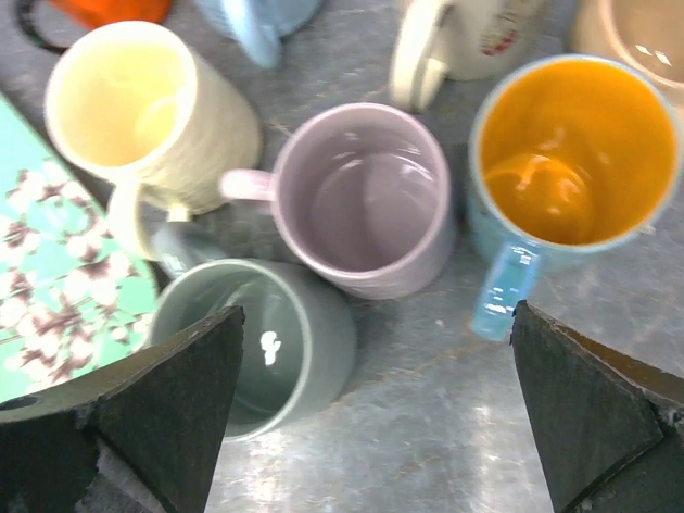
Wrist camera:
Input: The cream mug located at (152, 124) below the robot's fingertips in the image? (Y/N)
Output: N.
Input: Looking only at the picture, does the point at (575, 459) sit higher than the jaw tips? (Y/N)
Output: N.
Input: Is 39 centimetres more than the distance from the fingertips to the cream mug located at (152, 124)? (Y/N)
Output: Y
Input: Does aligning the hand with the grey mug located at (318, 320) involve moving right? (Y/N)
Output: N
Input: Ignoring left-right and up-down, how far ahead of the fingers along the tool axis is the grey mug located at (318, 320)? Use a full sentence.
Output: Projected onto the approach axis, the distance from the fingertips to the grey mug located at (318, 320) comes to 1.9 inches.
